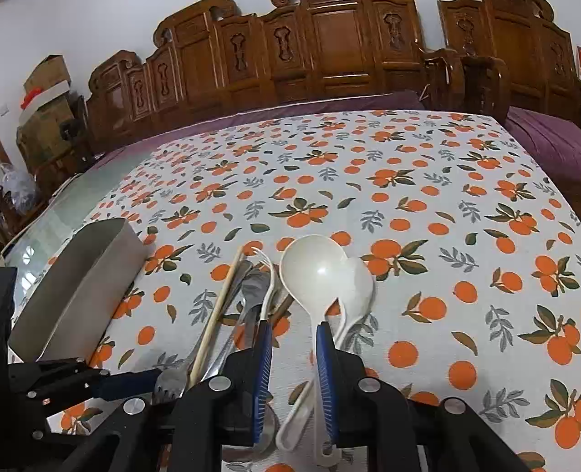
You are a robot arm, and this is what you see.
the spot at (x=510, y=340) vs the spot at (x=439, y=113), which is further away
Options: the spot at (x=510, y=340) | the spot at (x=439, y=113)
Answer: the spot at (x=439, y=113)
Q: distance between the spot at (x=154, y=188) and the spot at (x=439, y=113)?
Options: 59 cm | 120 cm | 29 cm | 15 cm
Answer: 59 cm
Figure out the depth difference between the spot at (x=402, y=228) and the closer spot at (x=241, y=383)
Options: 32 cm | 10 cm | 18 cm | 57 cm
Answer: 18 cm
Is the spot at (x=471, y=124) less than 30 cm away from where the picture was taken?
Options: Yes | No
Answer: No
